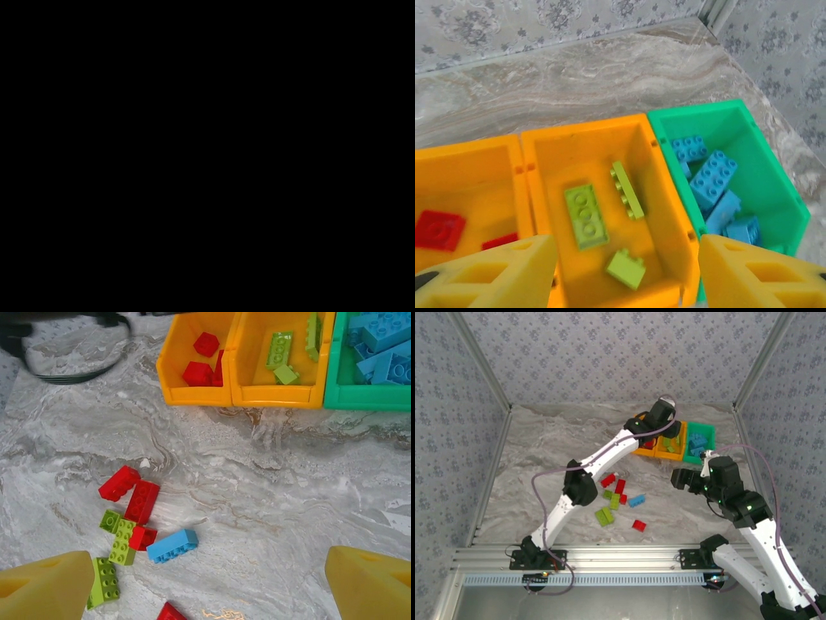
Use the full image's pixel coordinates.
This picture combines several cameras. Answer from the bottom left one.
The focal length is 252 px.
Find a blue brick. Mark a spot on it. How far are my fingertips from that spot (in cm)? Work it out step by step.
Where the fingertips would meet: at (209, 561), depth: about 9.3 cm
Blue brick: at (173, 545), depth: about 32.8 cm
Ahead = object depth - fingertip depth = 32.8 - 9.3 = 23.5 cm
Right of the fingertips: about -4.5 cm
Down from the fingertips: about 6.9 cm
Distance = sqrt(ahead^2 + right^2 + down^2) = sqrt(23.5^2 + (-4.5)^2 + 6.9^2) = 24.9 cm
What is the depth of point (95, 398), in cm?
54.9
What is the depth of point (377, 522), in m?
0.274
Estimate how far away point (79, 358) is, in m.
0.628
